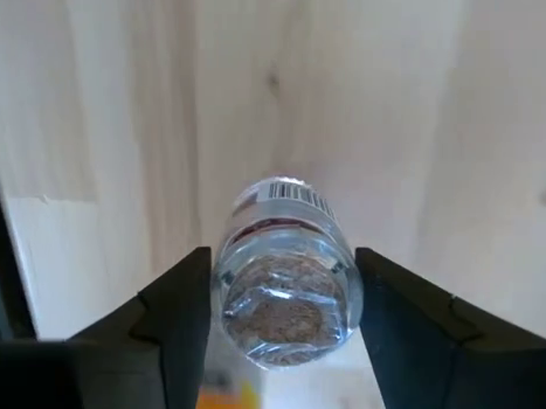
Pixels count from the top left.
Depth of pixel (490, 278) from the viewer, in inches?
I'd estimate 6.9 inches.
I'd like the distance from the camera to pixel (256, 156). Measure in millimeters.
I'd estimate 156 millimeters.
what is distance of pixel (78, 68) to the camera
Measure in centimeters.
The depth is 14.4 centimeters.
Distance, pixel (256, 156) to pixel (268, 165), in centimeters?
approx 0.6 centimeters
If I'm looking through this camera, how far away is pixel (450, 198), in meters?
Roughly 0.161 meters.
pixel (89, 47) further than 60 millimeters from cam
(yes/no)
Yes.
